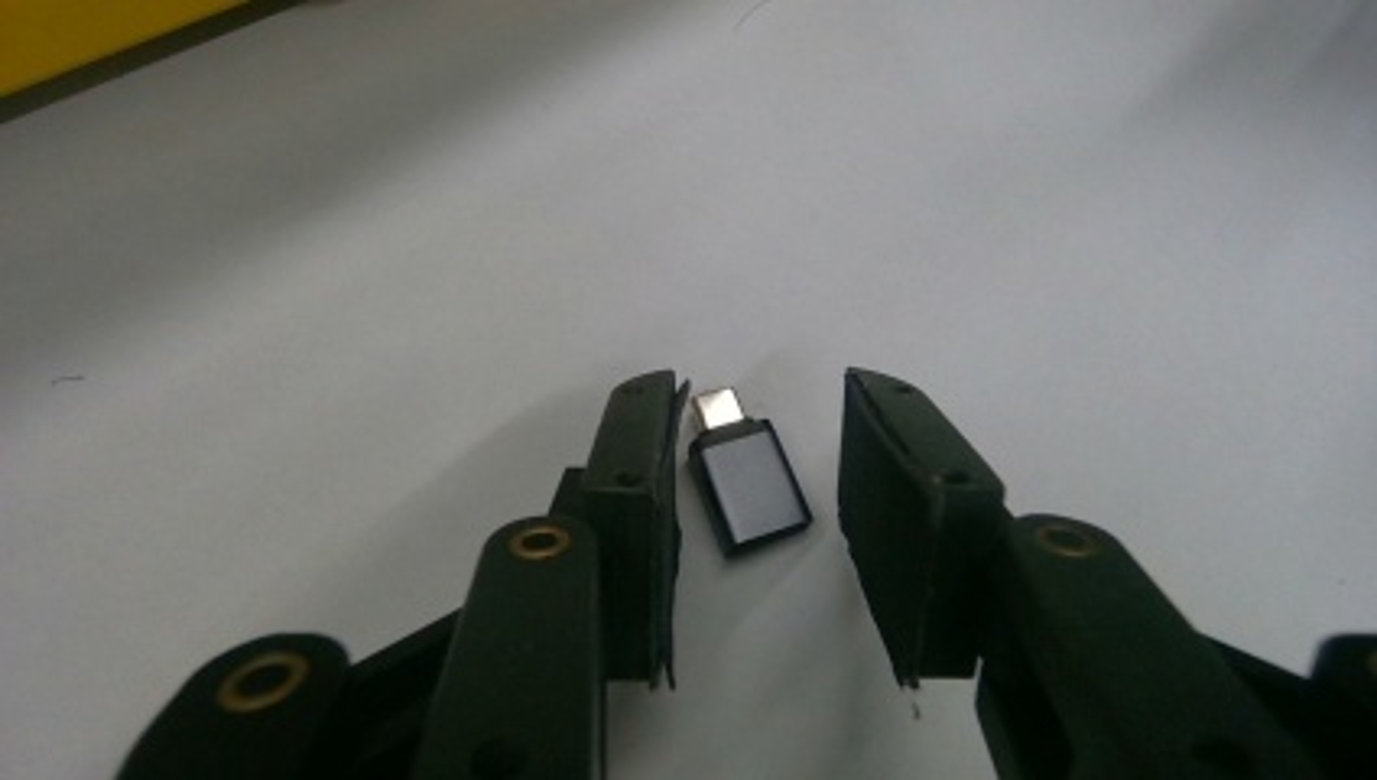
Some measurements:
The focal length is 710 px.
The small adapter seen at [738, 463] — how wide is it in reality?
1.4 cm

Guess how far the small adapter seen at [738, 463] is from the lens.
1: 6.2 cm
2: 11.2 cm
2

